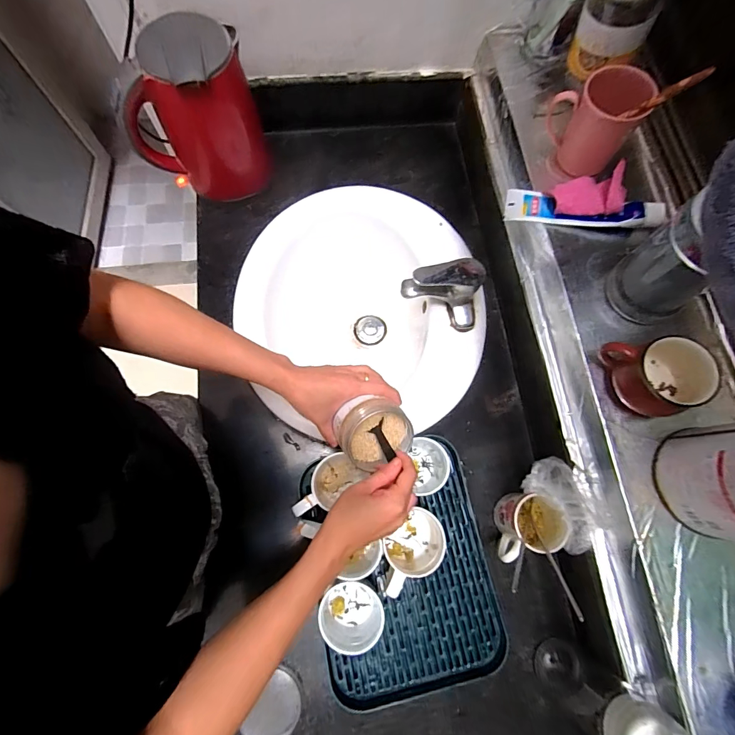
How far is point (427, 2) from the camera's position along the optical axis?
61.5cm

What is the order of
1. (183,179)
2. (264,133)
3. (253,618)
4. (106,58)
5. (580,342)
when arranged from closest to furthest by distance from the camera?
(253,618), (580,342), (183,179), (264,133), (106,58)

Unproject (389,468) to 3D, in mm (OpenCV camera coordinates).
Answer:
(23, 109, 416)

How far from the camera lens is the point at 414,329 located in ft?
2.625

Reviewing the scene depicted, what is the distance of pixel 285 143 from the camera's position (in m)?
0.784

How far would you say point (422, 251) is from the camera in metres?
0.754

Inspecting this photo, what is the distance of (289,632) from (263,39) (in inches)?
32.71

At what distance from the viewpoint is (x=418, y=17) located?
0.640 metres

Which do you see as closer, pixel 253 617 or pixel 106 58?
pixel 253 617

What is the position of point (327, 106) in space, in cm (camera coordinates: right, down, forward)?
(-7.6, -49.8, 73.7)

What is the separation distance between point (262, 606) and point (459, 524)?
334 mm

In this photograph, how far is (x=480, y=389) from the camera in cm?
65.2

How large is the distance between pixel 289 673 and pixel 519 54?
1023mm

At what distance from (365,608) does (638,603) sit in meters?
0.337

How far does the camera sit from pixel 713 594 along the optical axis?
0.435m

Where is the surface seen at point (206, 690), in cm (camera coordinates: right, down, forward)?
(-12.6, 25.2, 30.2)

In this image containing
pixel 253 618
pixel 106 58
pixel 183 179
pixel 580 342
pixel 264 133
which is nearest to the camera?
pixel 253 618

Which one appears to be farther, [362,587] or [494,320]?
[494,320]

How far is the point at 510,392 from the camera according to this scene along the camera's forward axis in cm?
65.9

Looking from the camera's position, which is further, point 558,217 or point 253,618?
point 558,217

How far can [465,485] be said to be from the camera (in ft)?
1.974

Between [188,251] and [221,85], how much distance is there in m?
0.975

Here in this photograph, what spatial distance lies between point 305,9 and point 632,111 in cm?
50.2
